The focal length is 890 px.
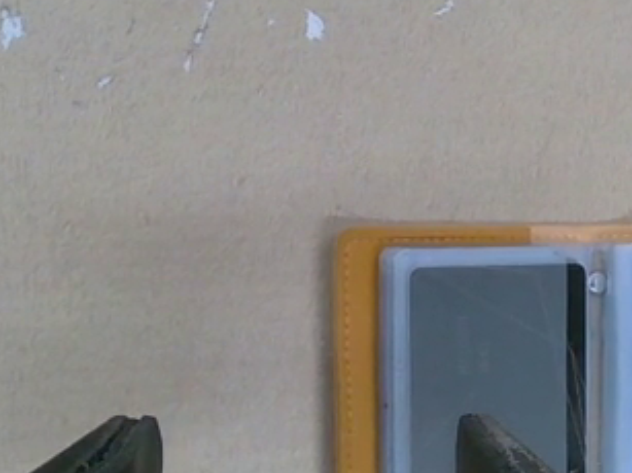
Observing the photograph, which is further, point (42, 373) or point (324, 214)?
point (324, 214)

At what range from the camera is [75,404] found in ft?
0.67

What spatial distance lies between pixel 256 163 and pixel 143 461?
0.10 m

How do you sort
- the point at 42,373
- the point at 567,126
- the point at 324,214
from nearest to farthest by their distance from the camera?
the point at 42,373 < the point at 324,214 < the point at 567,126

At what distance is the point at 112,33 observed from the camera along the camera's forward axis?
0.21m

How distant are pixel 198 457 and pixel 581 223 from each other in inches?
4.86

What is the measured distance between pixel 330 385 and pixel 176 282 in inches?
1.86

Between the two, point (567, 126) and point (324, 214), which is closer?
point (324, 214)

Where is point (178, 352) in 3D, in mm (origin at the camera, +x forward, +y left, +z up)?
(211, 33, -28)

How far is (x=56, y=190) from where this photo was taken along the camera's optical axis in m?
0.20

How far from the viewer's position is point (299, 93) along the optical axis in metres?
0.22

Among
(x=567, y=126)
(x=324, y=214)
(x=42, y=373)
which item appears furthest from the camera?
(x=567, y=126)

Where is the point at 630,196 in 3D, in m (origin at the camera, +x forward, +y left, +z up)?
(0.253, -0.091, 0.011)

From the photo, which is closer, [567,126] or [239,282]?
[239,282]

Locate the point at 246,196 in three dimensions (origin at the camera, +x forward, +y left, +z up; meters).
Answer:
(0.217, 0.017, 0.009)

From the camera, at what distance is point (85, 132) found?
8.09 inches

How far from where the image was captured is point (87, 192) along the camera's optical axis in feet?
0.67

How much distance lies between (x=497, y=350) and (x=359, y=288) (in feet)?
0.13

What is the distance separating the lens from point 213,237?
214 mm

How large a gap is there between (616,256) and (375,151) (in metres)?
0.07

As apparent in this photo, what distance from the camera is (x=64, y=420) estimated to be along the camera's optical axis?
203mm

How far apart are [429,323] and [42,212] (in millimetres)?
95

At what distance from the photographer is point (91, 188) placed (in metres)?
0.21
